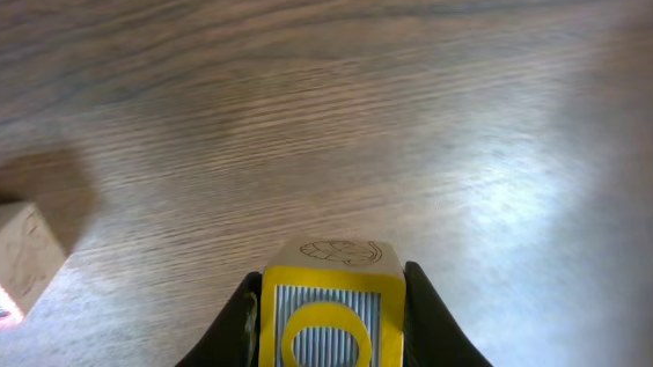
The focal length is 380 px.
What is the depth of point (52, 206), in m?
0.140
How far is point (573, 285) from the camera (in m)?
0.195
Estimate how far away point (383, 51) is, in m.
0.131
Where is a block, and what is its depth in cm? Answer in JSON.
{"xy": [7, 251], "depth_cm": 12.2}
